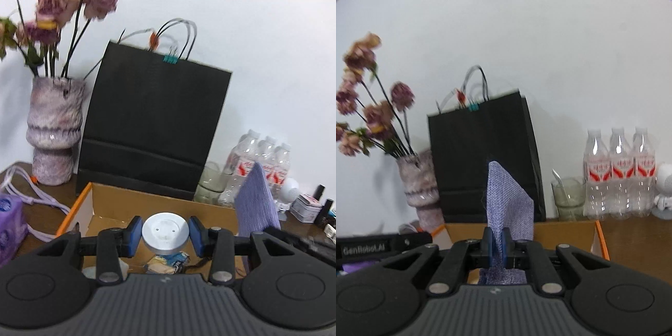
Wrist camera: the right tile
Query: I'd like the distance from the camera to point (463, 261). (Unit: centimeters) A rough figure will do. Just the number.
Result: 7
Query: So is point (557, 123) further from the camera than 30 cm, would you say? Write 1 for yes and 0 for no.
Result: 1
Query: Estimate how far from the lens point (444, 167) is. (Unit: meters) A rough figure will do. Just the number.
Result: 0.46
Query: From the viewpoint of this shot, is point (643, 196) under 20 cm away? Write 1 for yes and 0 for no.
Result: 0
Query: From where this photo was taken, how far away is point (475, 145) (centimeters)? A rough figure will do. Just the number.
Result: 43
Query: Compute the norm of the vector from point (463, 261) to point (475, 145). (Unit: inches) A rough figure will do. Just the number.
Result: 15
